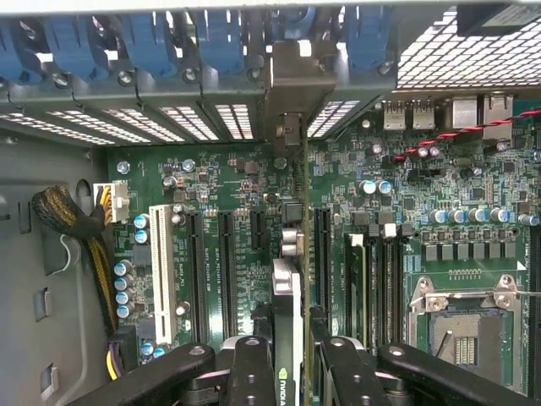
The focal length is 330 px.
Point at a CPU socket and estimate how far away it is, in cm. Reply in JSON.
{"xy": [461, 326], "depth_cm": 22.0}
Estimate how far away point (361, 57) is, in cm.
9.7
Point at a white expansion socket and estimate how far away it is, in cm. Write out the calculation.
Position in the image: (161, 264)
Edge pixels: (160, 205), (166, 343)
Apparent size = sqrt((166 - 160)^2 + (343 - 205)^2) = 138 px
True size: about 8.6 cm
Depth = focal length * true size / apparent size = 330 * 8.6 / 138 = 20.6 cm
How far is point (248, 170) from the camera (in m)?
0.213
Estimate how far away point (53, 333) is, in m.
0.166
